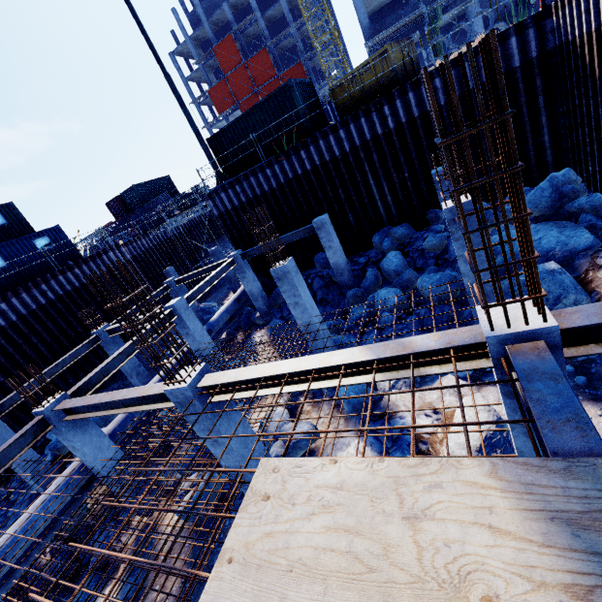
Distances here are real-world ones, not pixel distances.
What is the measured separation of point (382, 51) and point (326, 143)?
13.3 feet

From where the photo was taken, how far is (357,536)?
2.22 meters

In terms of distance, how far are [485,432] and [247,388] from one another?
403 centimetres

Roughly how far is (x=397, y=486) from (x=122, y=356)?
966 centimetres

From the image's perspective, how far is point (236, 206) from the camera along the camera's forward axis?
17.1 m

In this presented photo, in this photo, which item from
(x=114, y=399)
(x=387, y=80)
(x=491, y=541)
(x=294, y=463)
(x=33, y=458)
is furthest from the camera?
(x=387, y=80)

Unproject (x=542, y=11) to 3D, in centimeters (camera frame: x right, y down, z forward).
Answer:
(798, -959, 1021)

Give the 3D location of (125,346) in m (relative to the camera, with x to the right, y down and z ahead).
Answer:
(-5.55, 1.43, 9.78)

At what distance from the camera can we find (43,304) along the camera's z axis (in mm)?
16193

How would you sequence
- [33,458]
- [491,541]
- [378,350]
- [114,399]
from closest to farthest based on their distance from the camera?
[491,541], [378,350], [114,399], [33,458]

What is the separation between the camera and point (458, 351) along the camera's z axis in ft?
12.0

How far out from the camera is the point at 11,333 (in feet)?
48.5

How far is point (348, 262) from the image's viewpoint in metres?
15.3

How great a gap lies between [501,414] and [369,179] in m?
11.2

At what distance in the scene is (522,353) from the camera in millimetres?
2992

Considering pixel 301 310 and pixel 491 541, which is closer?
pixel 491 541

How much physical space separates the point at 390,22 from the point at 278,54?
1333 inches

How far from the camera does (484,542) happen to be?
1.89m

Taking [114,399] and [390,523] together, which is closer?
[390,523]

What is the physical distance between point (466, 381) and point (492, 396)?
95 centimetres

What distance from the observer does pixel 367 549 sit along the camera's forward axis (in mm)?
2123

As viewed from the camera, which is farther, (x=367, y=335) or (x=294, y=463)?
(x=367, y=335)

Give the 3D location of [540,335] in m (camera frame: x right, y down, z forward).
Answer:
(2.30, 0.33, 3.01)
